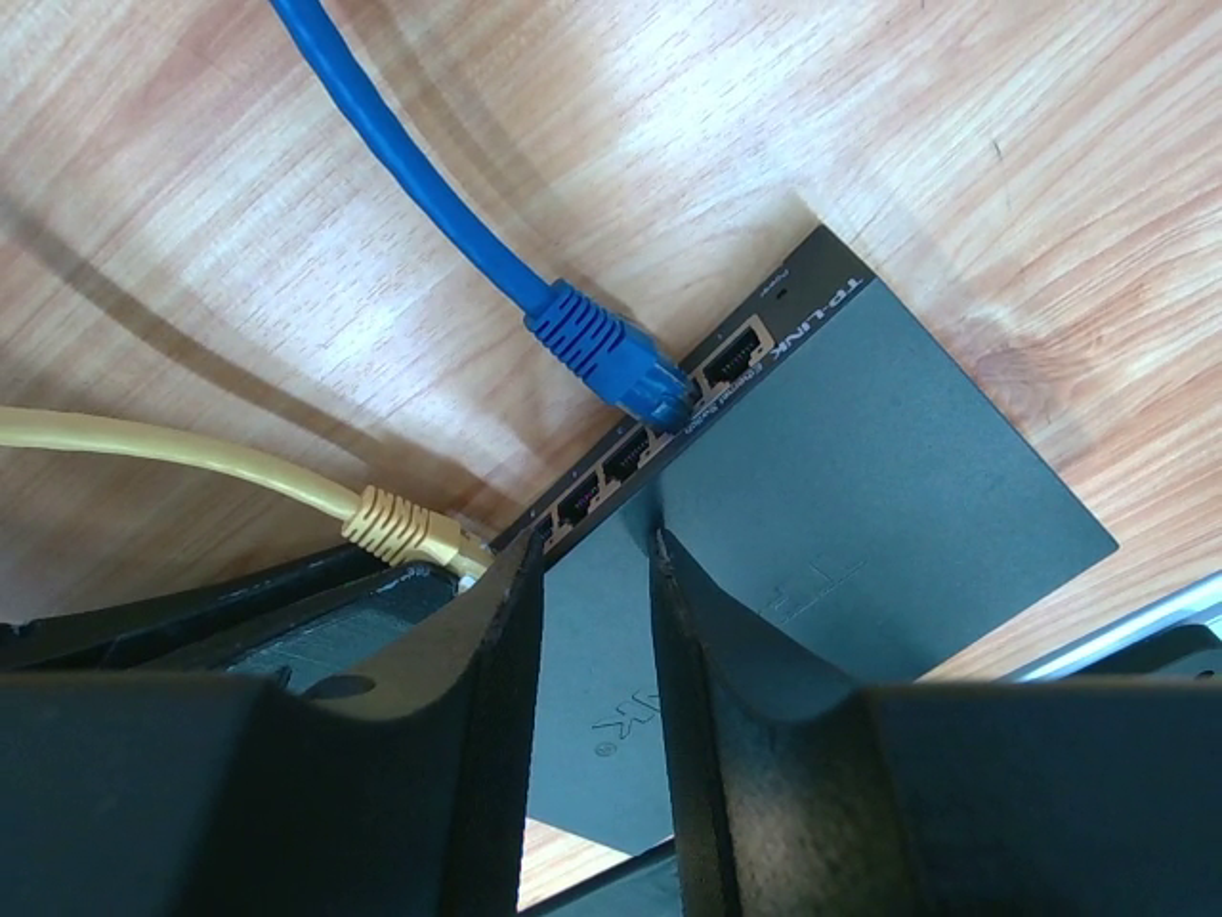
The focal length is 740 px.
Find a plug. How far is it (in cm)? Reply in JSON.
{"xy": [596, 342], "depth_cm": 13.1}
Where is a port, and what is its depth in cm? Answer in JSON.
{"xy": [575, 507], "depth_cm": 15.6}
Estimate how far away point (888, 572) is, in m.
0.160
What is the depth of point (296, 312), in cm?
13.8
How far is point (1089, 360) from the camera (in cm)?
16.5
